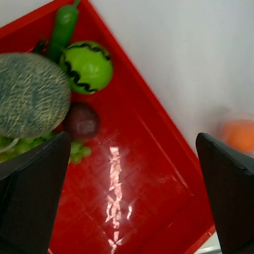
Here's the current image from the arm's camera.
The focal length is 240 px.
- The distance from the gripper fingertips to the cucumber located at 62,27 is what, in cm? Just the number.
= 26.3
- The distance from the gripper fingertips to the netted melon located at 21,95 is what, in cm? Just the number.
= 17.7
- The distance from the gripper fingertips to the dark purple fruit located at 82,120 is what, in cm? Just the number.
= 22.6
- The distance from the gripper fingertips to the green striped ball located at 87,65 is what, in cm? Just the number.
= 21.7
